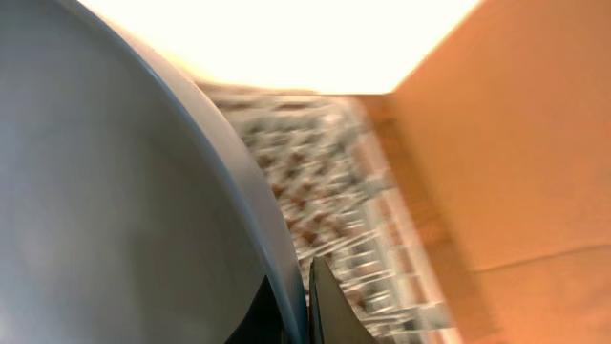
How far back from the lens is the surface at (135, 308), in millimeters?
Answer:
Close to 141mm.
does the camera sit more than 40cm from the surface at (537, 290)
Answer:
yes
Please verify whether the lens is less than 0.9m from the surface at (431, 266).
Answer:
yes
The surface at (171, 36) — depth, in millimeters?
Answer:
Its depth is about 391mm.
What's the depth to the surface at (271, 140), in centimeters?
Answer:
That's 45.2cm.
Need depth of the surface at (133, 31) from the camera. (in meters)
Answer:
That's 0.366m.
